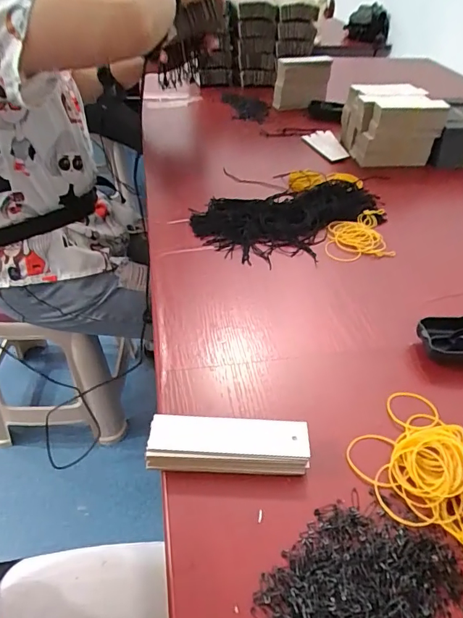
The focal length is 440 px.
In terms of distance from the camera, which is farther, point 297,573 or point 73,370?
point 73,370

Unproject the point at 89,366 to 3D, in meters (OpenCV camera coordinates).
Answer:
(-0.382, 0.155, 1.168)

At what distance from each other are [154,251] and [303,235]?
0.208 meters

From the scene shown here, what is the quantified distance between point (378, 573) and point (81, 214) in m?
0.797

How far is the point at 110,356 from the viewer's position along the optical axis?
4.912 ft

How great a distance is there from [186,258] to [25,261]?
0.407 metres

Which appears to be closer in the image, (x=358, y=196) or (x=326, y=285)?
(x=326, y=285)

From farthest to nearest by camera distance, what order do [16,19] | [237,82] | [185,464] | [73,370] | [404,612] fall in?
[237,82] > [73,370] > [16,19] > [185,464] > [404,612]

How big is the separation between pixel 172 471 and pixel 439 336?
30.5cm

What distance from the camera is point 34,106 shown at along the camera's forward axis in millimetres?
663

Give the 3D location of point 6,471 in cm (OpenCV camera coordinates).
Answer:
(-61.7, 44.4, 119.4)

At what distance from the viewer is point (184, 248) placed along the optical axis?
0.599 metres

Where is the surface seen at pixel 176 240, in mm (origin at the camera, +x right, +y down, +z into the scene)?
(-77, -96, 608)

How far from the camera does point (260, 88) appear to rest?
1.110 metres

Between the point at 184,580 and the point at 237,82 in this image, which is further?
the point at 237,82

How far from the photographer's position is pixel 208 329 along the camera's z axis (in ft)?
1.555

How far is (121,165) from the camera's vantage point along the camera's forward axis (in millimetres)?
2068

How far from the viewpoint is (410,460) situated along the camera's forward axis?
1.179 feet

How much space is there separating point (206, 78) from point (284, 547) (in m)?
1.225

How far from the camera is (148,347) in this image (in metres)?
1.446

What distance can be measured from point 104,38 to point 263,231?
35.3 cm

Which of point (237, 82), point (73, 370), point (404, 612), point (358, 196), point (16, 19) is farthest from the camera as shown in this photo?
point (237, 82)

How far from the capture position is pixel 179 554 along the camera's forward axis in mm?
308
